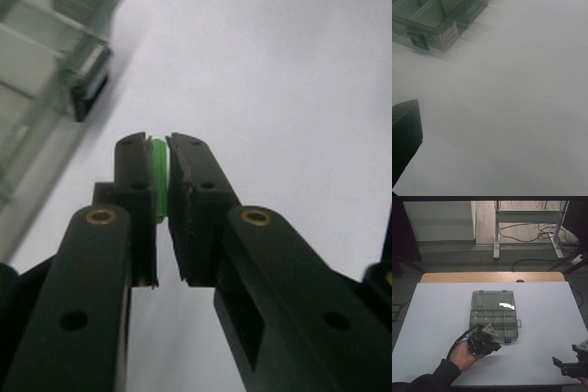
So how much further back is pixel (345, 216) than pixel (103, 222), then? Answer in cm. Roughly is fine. Approximately 12 centimetres
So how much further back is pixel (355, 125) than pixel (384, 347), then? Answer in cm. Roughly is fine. Approximately 16 centimetres
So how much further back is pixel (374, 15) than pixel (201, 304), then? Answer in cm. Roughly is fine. Approximately 9 centimetres
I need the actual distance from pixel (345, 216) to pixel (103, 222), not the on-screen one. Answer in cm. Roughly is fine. Approximately 15 centimetres
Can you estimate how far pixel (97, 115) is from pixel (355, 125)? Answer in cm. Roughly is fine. Approximately 14 centimetres
